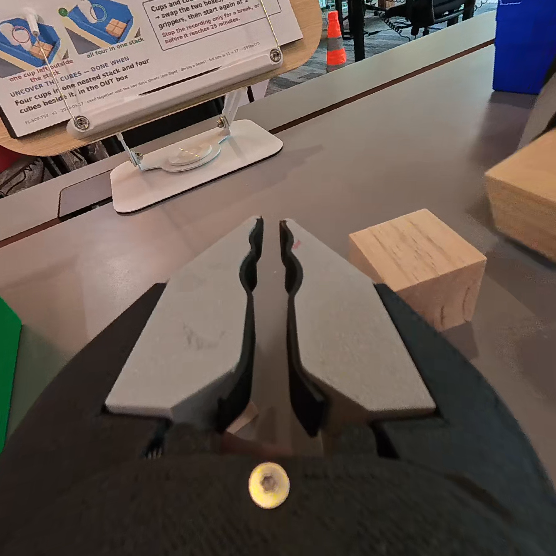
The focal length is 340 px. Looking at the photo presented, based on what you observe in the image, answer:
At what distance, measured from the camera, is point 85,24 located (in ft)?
0.87

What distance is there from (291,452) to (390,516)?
13.3 centimetres

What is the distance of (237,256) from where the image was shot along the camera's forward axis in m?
0.11

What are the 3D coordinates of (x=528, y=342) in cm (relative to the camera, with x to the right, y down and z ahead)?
(13.4, 3.3, 18.4)

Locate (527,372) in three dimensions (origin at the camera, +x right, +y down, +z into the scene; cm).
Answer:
(12.5, 4.6, 17.4)

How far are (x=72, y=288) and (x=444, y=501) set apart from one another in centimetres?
33.1

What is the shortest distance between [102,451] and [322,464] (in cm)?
3.7

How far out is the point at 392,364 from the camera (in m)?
0.07

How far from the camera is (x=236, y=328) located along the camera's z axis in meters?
0.08

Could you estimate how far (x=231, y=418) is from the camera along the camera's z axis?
0.260 ft

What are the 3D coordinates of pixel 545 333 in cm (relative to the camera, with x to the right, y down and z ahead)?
(14.4, 2.9, 18.6)

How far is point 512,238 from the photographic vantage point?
0.24 meters

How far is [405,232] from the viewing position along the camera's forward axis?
0.621 ft

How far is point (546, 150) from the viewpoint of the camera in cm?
19.3

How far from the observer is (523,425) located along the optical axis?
0.16m
